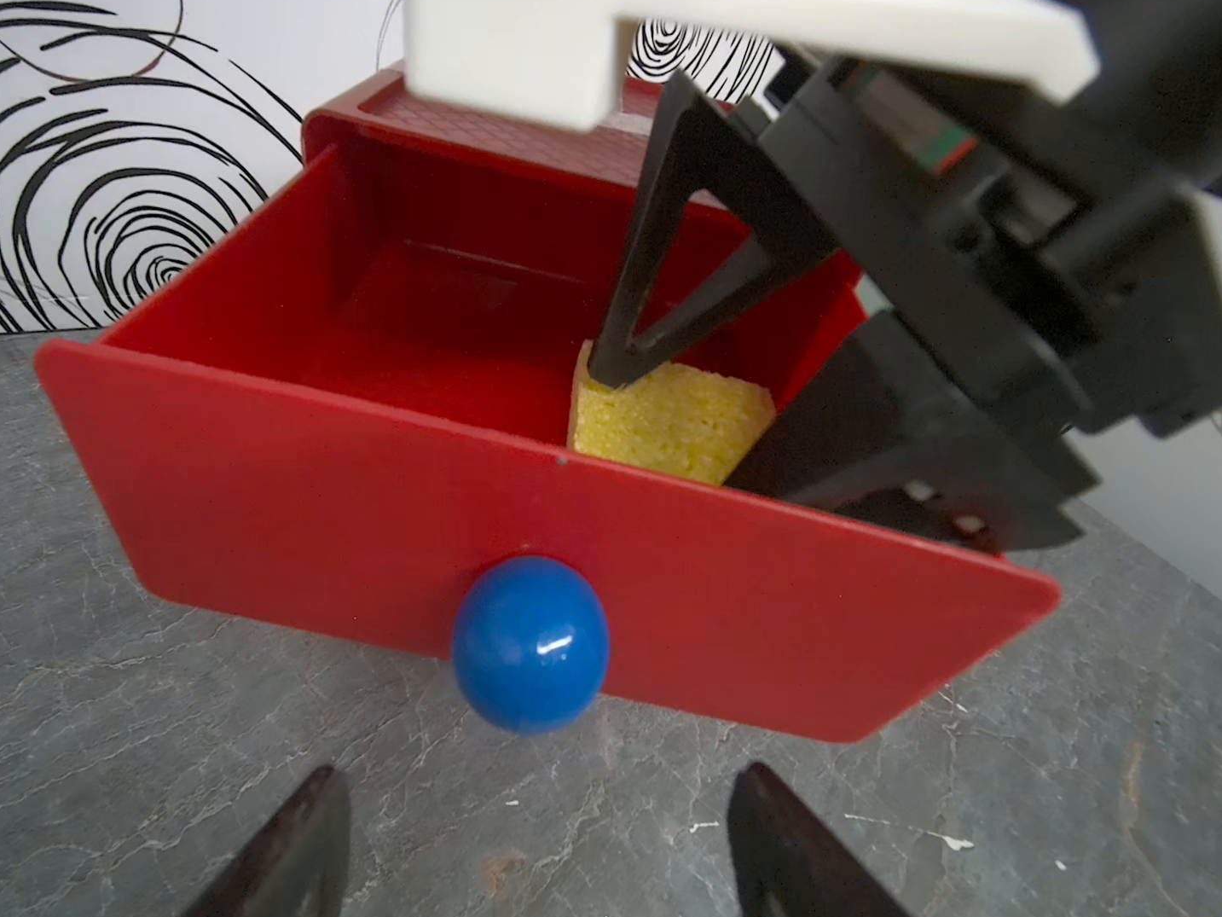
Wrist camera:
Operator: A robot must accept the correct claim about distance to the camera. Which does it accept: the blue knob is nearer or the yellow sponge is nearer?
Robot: the blue knob is nearer
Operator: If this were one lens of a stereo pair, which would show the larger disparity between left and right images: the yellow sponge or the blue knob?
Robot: the blue knob
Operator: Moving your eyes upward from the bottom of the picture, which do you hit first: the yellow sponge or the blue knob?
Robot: the blue knob
